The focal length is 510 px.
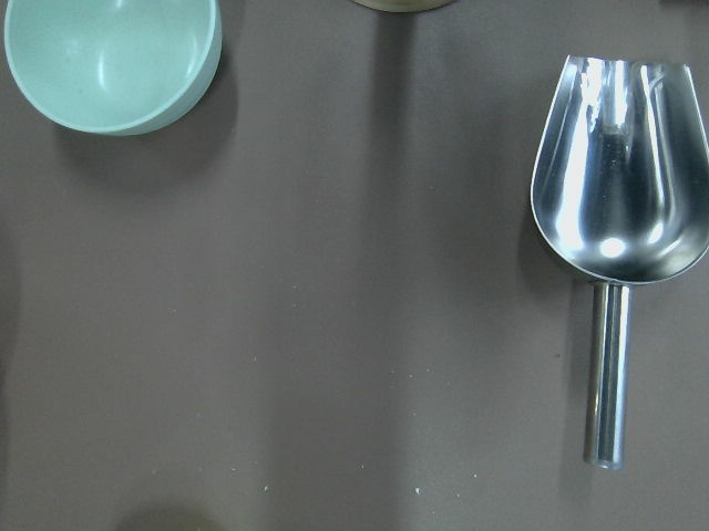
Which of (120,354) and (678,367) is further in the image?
(120,354)

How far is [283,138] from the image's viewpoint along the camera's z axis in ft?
1.133

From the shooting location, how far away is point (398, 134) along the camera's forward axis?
13.22 inches

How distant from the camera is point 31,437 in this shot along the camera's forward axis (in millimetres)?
354

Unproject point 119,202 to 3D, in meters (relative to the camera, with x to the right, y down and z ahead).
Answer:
(-0.165, -0.043, 0.357)

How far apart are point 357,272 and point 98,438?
210 mm

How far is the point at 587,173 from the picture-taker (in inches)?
11.76

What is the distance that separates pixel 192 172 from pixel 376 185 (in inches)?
5.01

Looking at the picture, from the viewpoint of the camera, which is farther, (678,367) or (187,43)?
(187,43)

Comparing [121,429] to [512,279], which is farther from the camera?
[121,429]

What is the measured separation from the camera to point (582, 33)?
1.068 ft

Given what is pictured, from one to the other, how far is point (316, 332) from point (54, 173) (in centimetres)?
22.1

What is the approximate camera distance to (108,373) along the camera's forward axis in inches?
13.80

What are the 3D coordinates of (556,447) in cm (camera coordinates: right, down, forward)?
(12.2, 11.2, 31.2)

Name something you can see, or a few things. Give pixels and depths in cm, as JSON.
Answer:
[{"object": "round handle", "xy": [608, 376], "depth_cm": 26.4}, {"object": "pale green round bowl", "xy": [111, 61], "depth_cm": 35.4}]

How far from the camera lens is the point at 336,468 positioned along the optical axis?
1.074 feet

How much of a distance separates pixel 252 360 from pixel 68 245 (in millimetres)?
156

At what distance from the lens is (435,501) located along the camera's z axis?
1.045 feet
